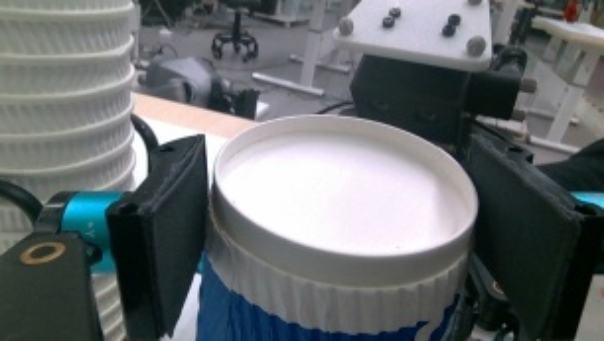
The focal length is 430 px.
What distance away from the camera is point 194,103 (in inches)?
76.41

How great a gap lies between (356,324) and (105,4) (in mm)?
145

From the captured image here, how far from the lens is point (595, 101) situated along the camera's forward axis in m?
3.436

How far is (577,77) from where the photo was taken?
8.037 feet

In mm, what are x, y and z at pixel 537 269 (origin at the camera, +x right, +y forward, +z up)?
(43, 79, -18)

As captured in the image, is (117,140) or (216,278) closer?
(216,278)

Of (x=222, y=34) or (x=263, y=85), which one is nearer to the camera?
(x=263, y=85)

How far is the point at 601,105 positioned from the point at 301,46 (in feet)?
8.134

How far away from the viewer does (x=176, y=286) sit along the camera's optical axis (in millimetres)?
84

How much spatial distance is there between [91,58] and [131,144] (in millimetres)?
51

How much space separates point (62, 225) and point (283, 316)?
0.046m

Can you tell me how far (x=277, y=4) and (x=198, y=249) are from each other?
465.9 centimetres

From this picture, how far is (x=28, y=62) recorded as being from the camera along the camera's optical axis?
144mm

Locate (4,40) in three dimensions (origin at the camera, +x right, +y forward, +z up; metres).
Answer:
(-0.099, 0.140, 0.043)

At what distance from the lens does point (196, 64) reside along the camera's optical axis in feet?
6.711

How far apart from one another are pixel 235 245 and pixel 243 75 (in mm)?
2858

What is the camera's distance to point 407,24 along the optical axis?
0.472 ft

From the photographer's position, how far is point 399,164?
109 millimetres

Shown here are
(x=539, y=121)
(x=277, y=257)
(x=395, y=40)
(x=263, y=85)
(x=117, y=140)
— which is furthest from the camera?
(x=539, y=121)

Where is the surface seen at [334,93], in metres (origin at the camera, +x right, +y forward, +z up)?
(0.219, 2.889, 0.521)

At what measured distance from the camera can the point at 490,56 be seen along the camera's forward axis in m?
0.131

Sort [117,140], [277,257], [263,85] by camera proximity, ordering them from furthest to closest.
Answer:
[263,85] > [117,140] > [277,257]

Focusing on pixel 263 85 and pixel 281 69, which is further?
pixel 281 69
